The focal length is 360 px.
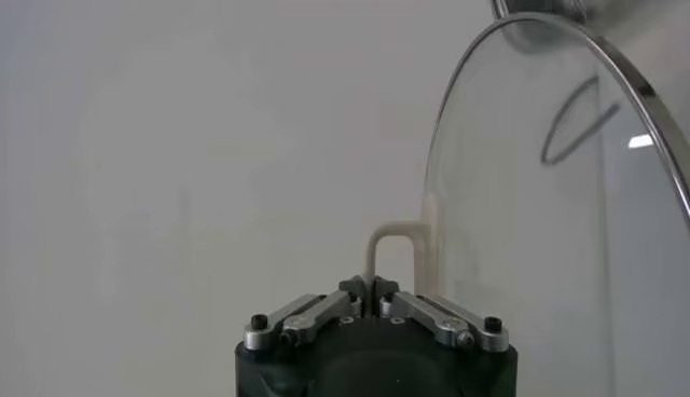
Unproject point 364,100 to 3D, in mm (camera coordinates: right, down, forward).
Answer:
(25, -136, 487)

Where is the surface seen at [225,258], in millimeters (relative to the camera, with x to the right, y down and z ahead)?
(-169, 81, 493)

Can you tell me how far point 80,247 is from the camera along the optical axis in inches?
19.93

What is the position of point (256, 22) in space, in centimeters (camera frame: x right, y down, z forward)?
(-12.7, -24.9, 49.3)

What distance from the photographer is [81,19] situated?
0.50 m

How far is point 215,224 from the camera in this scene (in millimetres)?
493

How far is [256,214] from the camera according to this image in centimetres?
49.1

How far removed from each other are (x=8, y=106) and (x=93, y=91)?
0.413 feet

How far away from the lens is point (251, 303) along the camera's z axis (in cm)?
49.3

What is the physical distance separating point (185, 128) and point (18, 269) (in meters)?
0.32

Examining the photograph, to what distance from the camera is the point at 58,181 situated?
1.653 ft

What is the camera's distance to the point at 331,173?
487 mm

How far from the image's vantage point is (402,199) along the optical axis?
48.9cm

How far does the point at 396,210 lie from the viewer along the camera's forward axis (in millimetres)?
489

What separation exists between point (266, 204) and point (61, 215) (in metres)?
0.30

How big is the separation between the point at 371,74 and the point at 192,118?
25.8 cm

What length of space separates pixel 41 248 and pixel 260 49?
42.7 cm

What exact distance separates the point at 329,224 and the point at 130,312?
314 millimetres
